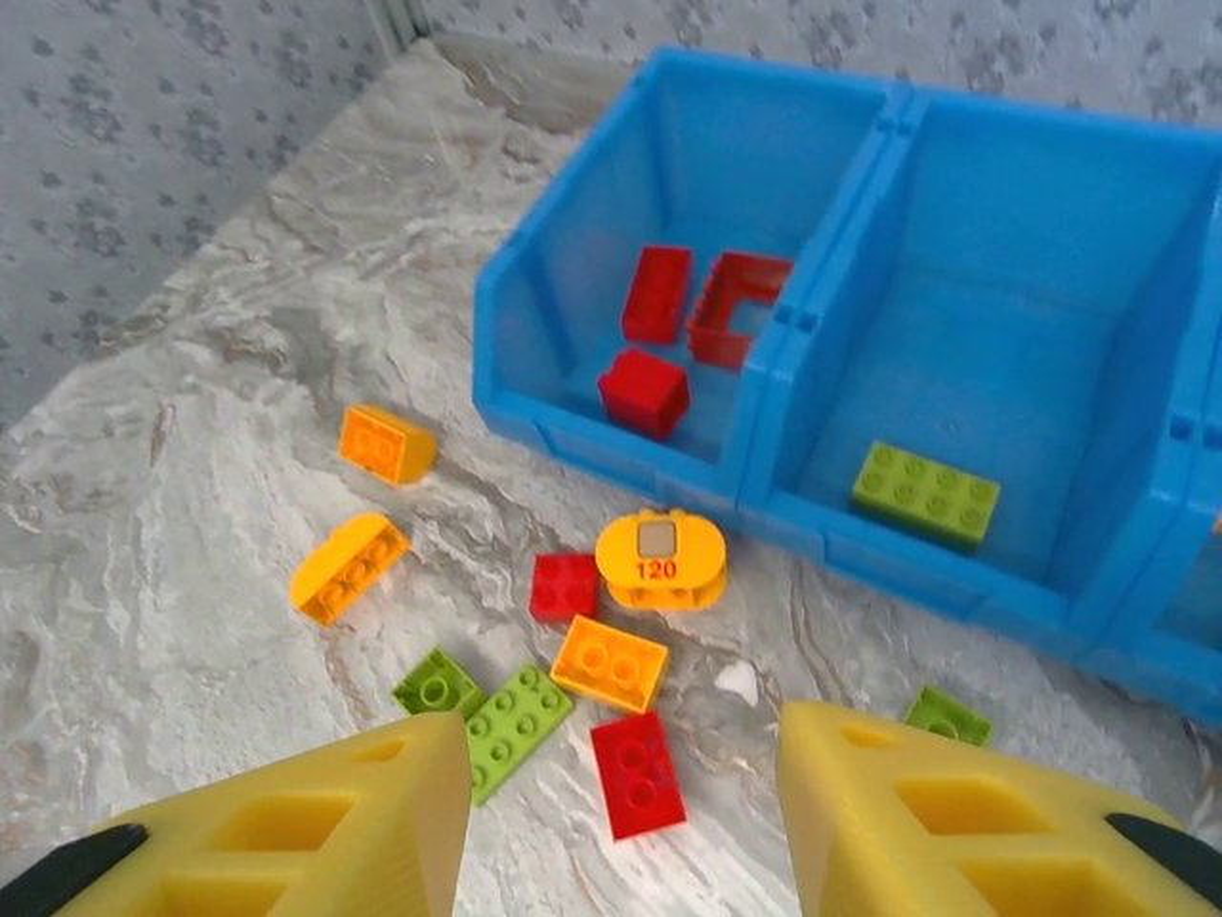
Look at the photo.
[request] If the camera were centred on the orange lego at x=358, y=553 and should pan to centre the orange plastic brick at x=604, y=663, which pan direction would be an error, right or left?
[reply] left
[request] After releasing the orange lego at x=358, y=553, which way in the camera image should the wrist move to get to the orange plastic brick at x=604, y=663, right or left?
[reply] right
